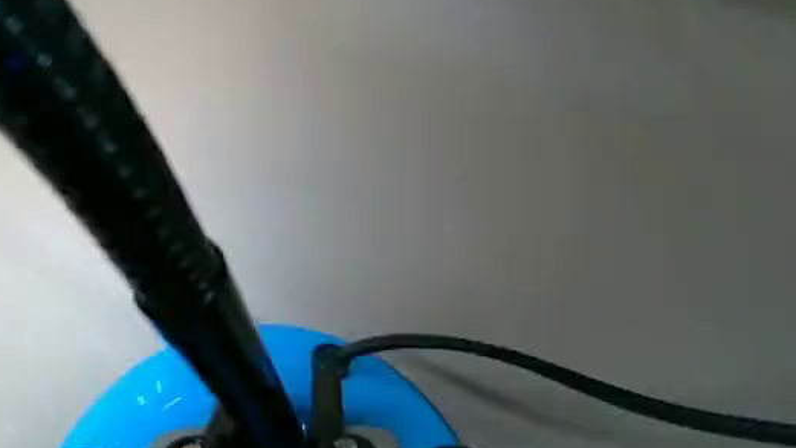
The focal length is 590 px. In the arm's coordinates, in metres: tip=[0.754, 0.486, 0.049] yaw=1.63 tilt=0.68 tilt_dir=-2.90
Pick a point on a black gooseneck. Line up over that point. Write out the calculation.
Black gooseneck: at (162, 217)
Going straight down, the gripper lands at: (290, 394)
Gap right in the picture ~ 0.010 m, after correcting for the viewing angle (in raw pixels, the point is left of the landing spot)
Gap up in the picture ~ -0.007 m, after correcting for the viewing angle (in raw pixels, the point is above the landing spot)
Picture right, in the arm's axes = (cos(yaw), sin(yaw)) = (cos(1.63), sin(1.63)) = (-0.059, 0.998)
Picture up, in the arm's axes = (-sin(yaw), cos(yaw)) = (-0.998, -0.059)
Move = gap right * picture right + gap up * picture up = 0.010 * (-0.059, 0.998) + (-0.007) * (-0.998, -0.059) = (0.006, 0.010) m
Goal = tip + move = (0.754, 0.486) + (0.006, 0.010) = (0.760, 0.496) m
Length of the move = sqrt(0.006**2 + 0.010**2) = 0.012 m
Lined up before the move (within 0.02 m)? 0.012 < 0.02, so yes
